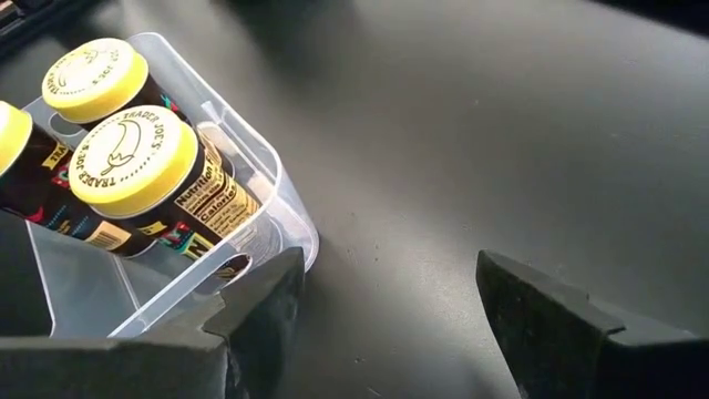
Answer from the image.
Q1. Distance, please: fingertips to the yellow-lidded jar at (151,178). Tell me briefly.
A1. Something like 9.8cm.

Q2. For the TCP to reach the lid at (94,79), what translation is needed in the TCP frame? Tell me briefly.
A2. That's 14.1cm left, 5.1cm up and 8.8cm forward.

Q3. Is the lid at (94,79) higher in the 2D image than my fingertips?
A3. Yes.

